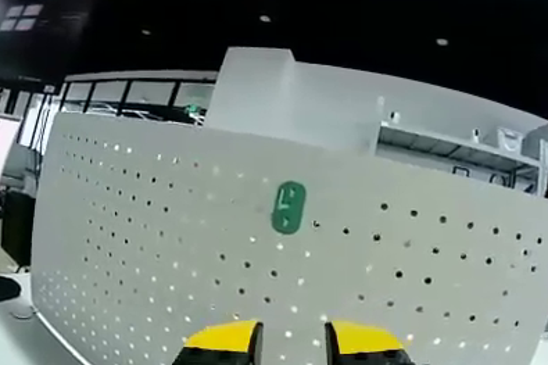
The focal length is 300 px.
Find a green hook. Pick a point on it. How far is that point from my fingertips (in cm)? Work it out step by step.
Where the fingertips would meet: at (311, 303), depth ≈ 12.8 cm
Green hook: at (289, 207), depth ≈ 25.0 cm
Ahead = object depth − fingertip depth = 25.0 − 12.8 = 12.2 cm
Right of the fingertips ≈ -0.9 cm
Down from the fingertips ≈ -3.5 cm
Straight-line distance = √(ahead² + right² + down²) = √(12.2² + (-0.9)² + (-3.5)²) = 12.7 cm
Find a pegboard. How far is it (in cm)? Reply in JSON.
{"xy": [411, 287], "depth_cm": 21.6}
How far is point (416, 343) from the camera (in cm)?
20.7
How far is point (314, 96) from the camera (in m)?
2.848
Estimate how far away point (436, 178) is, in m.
0.221
